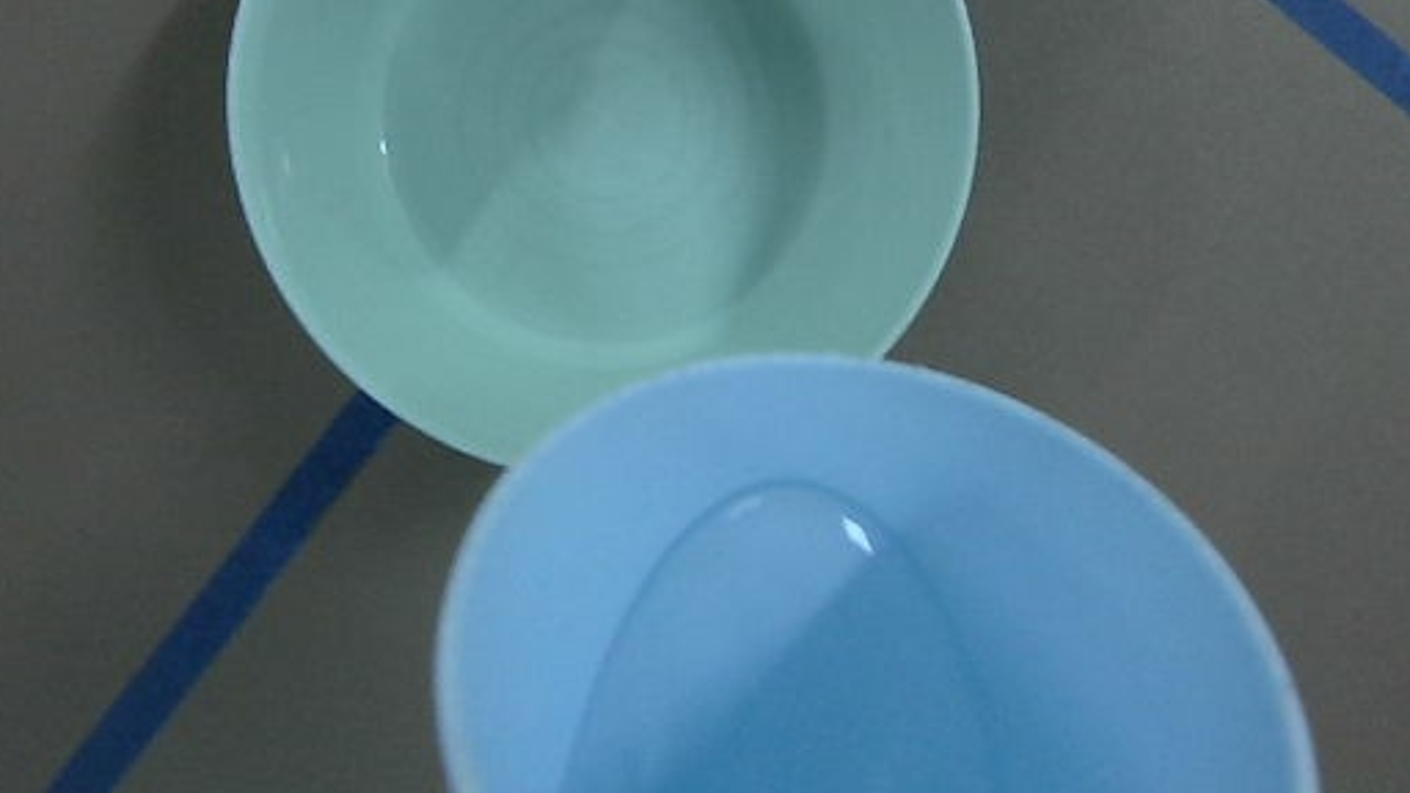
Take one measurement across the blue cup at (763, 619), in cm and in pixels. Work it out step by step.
Actual size ≈ 8.2 cm
Opposite edges: (442, 619), (1259, 619)
Apparent size = 1259 − 442 = 817 px
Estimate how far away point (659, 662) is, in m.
0.150
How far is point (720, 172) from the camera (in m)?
0.245
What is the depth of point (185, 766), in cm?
24.2
